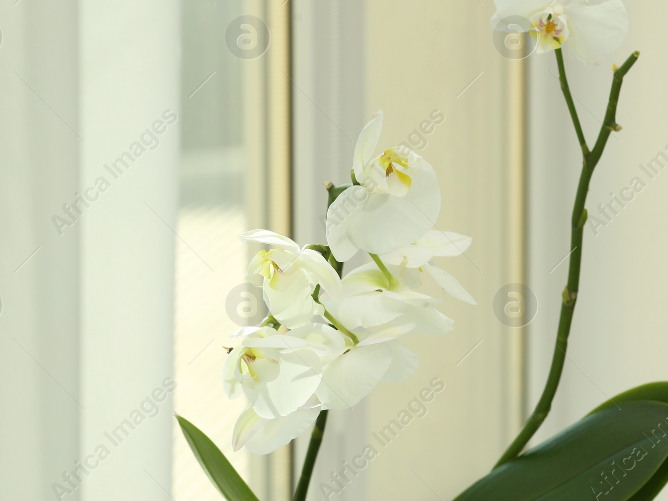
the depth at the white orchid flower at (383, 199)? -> 85.7 cm.
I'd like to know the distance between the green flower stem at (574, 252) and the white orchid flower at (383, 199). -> 12.3 cm.
